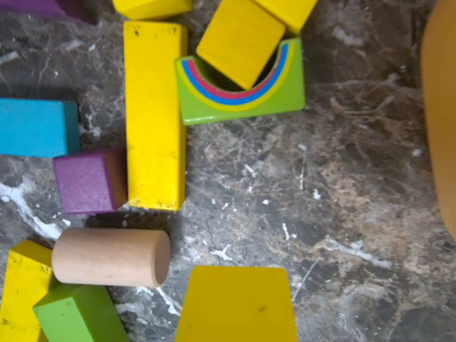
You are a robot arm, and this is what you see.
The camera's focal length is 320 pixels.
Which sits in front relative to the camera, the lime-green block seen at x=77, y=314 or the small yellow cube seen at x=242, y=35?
Between the lime-green block seen at x=77, y=314 and the small yellow cube seen at x=242, y=35, the lens is nearest to the small yellow cube.
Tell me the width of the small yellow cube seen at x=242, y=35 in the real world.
For the small yellow cube seen at x=242, y=35, the width is 1.2 inches.
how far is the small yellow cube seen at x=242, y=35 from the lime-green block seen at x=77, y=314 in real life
The segment joining the lime-green block seen at x=77, y=314 and the small yellow cube seen at x=242, y=35 has a length of 6.7 inches.
